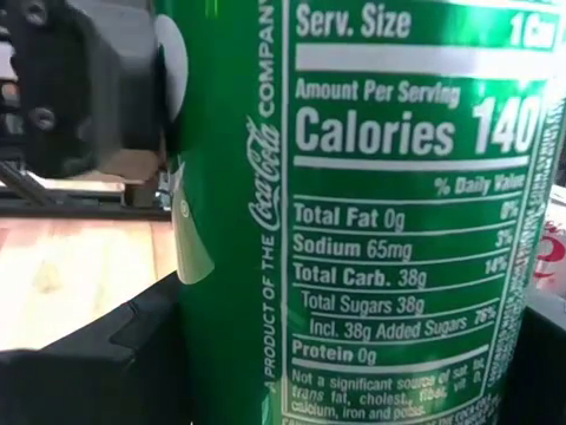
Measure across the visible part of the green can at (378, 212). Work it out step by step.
Real size ≈ 6.2 cm
Endpoints: (173, 212), (544, 212)
Apparent size = 544 - 173 = 371 px
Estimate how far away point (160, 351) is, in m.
0.068
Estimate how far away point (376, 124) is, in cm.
4.9
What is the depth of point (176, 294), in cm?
7.8
